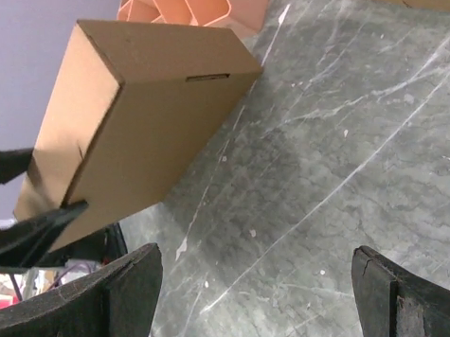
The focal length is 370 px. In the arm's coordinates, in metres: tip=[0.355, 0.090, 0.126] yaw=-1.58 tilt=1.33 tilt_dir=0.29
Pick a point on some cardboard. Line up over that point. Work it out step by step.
Cardboard: pixel (143, 93)
Where the gripper would land: (419, 273)
Gap right in the image ≈ -0.127 m
Gap up in the image ≈ 0.134 m
Image right, in the arm's axes = (cos(yaw), sin(yaw)) = (cos(-1.58), sin(-1.58)) = (-0.009, -1.000)
Image up, in the arm's axes = (-sin(yaw), cos(yaw)) = (1.000, -0.009)
Move = gap right × image right + gap up × image up = -0.127 × (-0.009, -1.000) + 0.134 × (1.000, -0.009) = (0.135, 0.126) m
Goal = tip + move = (0.355, 0.090) + (0.135, 0.126) = (0.490, 0.216) m
Length of the move = √(0.135² + 0.126²) = 0.185 m
Lined up already (within 0.02 m)? 0.185 ≥ 0.02, so no
